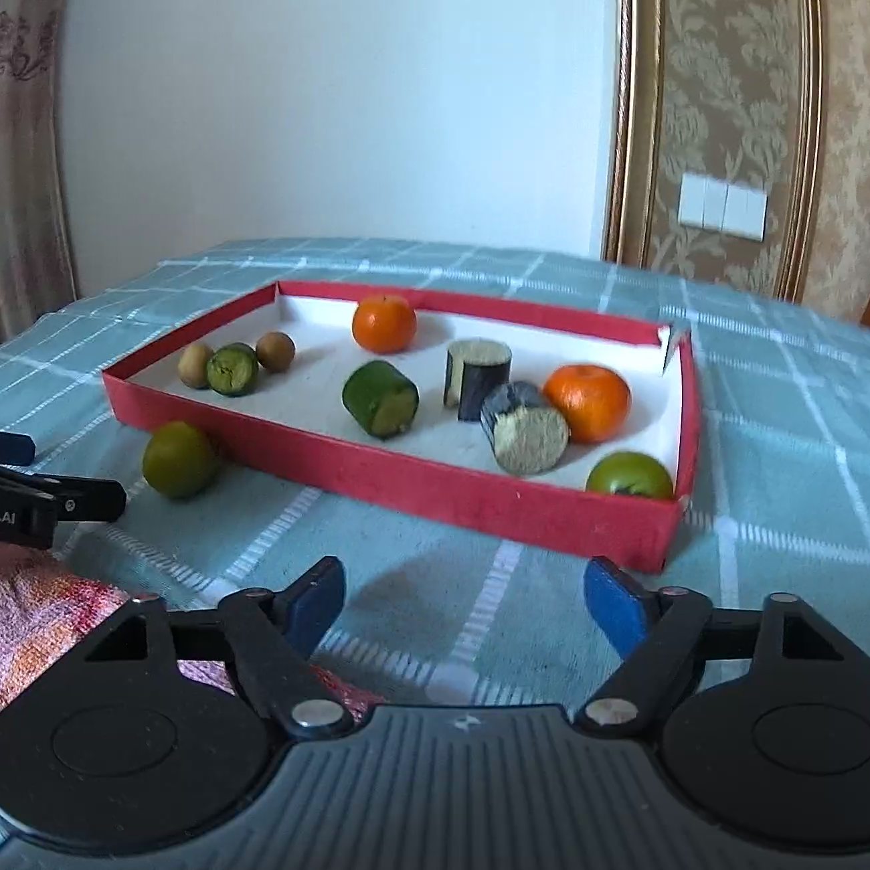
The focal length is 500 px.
**how wide would u say the cut green fruit @ (379, 397) is
(a) 6 cm
(b) 4 cm**
b

**the cut green fruit @ (379, 397) vs the tray, which is further away
(a) the tray
(b) the cut green fruit**
b

**Estimate the distance that separates the tray @ (294, 430) and the cut green fruit @ (379, 397).
(a) 10 cm
(b) 5 cm**
b

